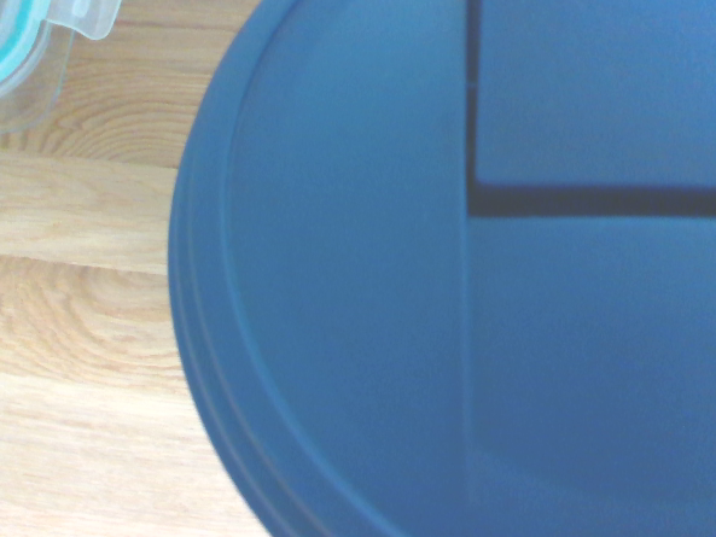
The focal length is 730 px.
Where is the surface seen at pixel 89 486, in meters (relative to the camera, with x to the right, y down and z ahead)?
(-0.108, 0.088, 0.296)

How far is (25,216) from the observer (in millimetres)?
328

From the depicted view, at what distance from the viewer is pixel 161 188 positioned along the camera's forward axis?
33.1cm

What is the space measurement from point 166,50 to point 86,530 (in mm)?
217

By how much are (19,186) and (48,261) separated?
0.039 meters

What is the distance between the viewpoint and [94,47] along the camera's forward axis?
0.351 m

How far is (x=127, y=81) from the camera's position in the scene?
0.346 meters

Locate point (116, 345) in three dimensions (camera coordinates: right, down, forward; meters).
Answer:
(-0.103, 0.033, 0.312)

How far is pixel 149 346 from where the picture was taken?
12.25 inches

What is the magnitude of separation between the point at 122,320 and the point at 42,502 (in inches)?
3.10

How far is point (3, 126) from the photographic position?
1.107 ft

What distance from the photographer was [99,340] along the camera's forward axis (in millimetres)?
312

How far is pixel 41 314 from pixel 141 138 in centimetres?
9.0

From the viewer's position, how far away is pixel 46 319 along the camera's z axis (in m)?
0.315

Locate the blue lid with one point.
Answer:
(477,282)
